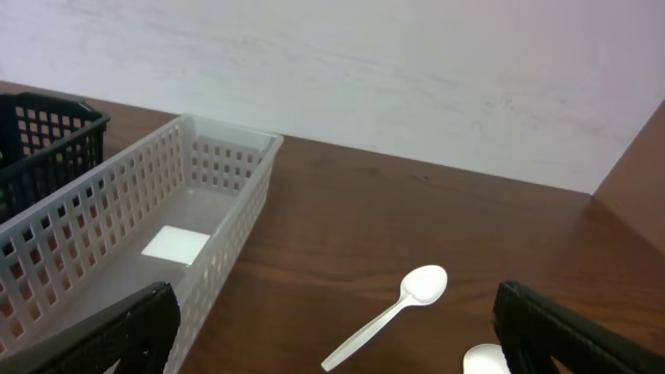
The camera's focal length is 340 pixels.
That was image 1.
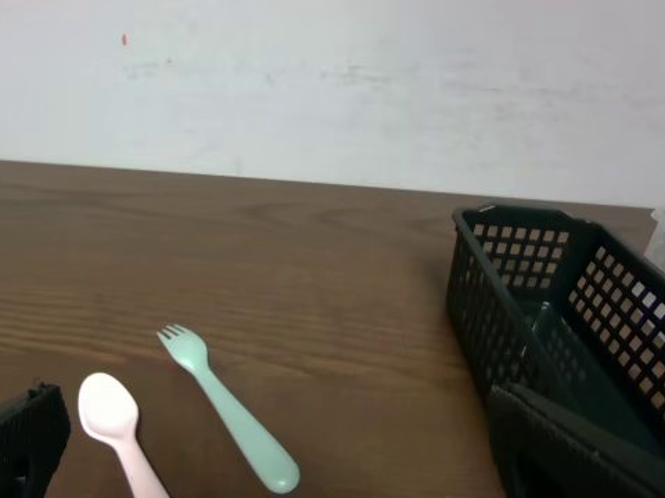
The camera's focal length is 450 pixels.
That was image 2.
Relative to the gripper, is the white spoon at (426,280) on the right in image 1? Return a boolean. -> true
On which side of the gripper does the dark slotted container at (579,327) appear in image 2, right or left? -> right
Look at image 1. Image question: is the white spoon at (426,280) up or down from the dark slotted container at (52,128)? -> down
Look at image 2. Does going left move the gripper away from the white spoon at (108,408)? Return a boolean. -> false
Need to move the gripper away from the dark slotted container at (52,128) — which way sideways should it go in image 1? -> right
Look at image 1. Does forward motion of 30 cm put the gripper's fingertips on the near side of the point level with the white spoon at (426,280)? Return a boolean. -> false
